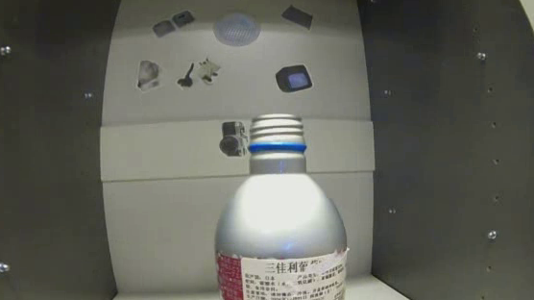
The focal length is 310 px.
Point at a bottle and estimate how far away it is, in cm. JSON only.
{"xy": [282, 244], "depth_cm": 11.8}
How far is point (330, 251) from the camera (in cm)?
12.3
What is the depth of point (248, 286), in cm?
12.1
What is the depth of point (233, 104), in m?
0.382
